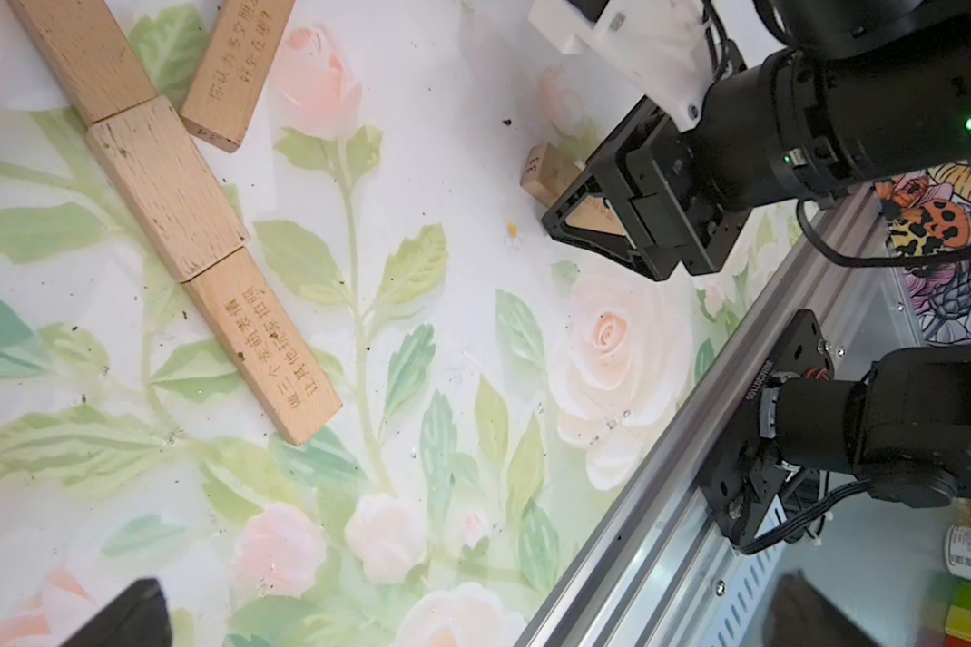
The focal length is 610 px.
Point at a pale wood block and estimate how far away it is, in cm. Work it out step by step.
Position in the image: (145, 149)
Endpoints: (130, 208), (204, 161)
Size in the image = √((204 - 130)² + (208 - 161)²) = 88 px
Physical size ≈ 3.0 cm
Depth = focal length × physical size / size in the image = 610 × 3.0 / 88 = 20.8 cm
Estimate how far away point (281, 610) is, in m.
0.251
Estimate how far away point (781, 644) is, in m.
0.092
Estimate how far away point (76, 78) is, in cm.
21.1
